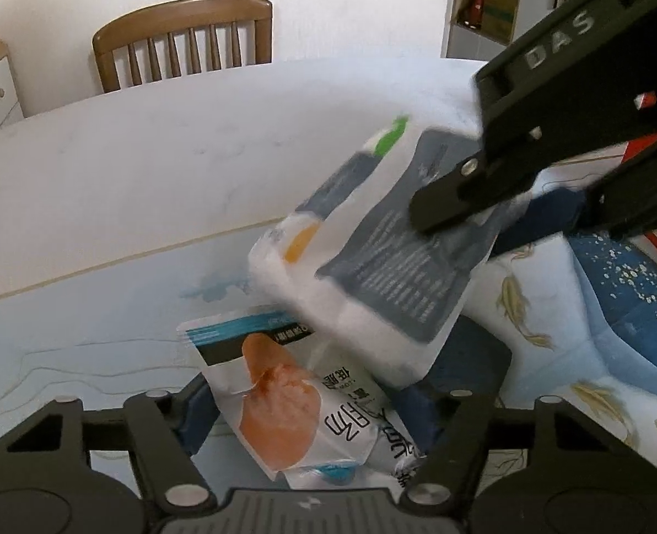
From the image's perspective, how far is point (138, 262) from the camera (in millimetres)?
213

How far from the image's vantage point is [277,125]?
13.21 inches

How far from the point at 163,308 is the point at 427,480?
0.162m

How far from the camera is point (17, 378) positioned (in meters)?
0.152

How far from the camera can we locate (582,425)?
0.076m

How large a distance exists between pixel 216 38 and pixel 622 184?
1063 millimetres

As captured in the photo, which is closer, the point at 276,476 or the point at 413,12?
the point at 276,476

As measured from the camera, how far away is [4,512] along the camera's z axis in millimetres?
39

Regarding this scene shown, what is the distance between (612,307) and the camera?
0.672 feet

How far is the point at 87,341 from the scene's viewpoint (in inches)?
6.81

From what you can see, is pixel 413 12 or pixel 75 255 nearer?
pixel 75 255

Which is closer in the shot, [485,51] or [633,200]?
[633,200]

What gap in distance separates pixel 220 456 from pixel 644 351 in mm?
227

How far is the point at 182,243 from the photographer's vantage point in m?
0.225

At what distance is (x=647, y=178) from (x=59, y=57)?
3.778 ft

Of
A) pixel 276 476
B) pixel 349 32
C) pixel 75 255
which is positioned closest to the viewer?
pixel 276 476

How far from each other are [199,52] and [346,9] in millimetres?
435

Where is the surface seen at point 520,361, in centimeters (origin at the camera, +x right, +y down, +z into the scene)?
(9.2, 4.4, 17.8)

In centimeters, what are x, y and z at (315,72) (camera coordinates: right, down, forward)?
(-1.3, -22.6, 44.1)

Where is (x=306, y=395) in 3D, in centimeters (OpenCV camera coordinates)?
(-0.7, 4.5, 13.8)

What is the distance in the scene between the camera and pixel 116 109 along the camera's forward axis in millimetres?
369

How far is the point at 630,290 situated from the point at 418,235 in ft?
0.590

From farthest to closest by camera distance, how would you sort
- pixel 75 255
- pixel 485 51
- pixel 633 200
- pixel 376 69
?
pixel 485 51, pixel 376 69, pixel 75 255, pixel 633 200
